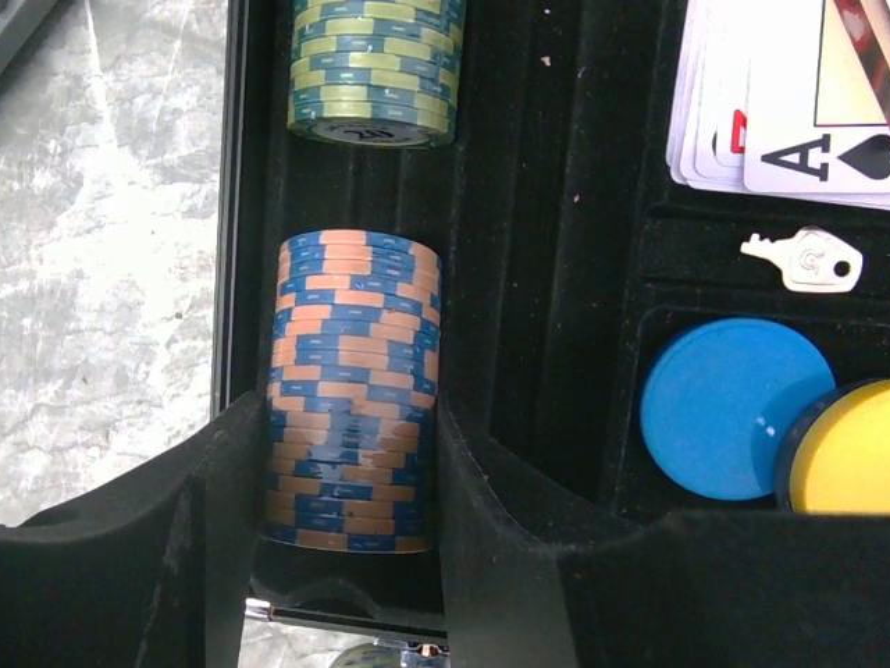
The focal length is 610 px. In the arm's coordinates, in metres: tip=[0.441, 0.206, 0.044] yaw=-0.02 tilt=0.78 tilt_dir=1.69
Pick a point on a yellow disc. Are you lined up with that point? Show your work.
Yellow disc: pixel (871, 466)
Where the gripper would land if it went straight down: (349, 406)
Offset right in the image ~ 0.127 m
Offset up in the image ~ -0.014 m
Image right, in the arm's axes = (cos(yaw), sin(yaw)) = (cos(-0.02), sin(-0.02)) = (1.000, -0.020)
Image up, in the arm's axes = (-sin(yaw), cos(yaw)) = (0.020, 1.000)
Move = offset right * image right + offset up * image up = 0.127 * (1.000, -0.020) + (-0.014) * (0.020, 1.000) = (0.127, -0.017) m
Goal = tip + move = (0.441, 0.206) + (0.127, -0.017) = (0.568, 0.189) m
Distance to move = sqrt(0.127**2 + (-0.017)**2) = 0.128 m
Lined up (within 0.02 m)? 0.128 >= 0.02, so no
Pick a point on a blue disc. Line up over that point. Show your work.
Blue disc: pixel (740, 376)
Where the gripper would land if it went straight down: (349, 406)
Offset right in the image ~ 0.099 m
Offset up in the image ~ 0.006 m
Image right, in the arm's axes = (cos(yaw), sin(yaw)) = (cos(-0.02), sin(-0.02)) = (1.000, -0.020)
Image up, in the arm's axes = (-sin(yaw), cos(yaw)) = (0.020, 1.000)
Move = offset right * image right + offset up * image up = 0.099 * (1.000, -0.020) + 0.006 * (0.020, 1.000) = (0.099, 0.004) m
Goal = tip + move = (0.441, 0.206) + (0.099, 0.004) = (0.540, 0.210) m
Distance to move = sqrt(0.099**2 + 0.004**2) = 0.099 m
Already lined up (within 0.02 m)? 0.099 >= 0.02, so no
